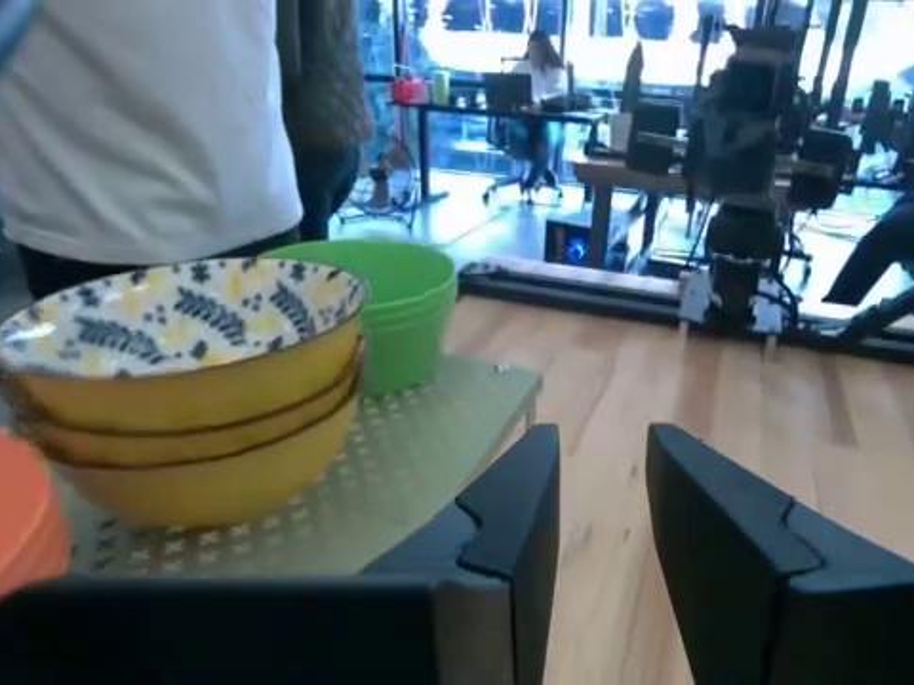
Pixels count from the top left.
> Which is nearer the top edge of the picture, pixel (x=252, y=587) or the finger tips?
the finger tips
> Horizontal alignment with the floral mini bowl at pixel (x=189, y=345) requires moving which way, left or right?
left
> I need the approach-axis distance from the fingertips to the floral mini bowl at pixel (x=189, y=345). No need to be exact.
15 centimeters
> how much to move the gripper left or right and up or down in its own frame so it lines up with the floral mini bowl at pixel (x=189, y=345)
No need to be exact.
left: 16 centimeters, down: 3 centimeters
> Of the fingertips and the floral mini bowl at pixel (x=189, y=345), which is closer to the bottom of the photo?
the fingertips
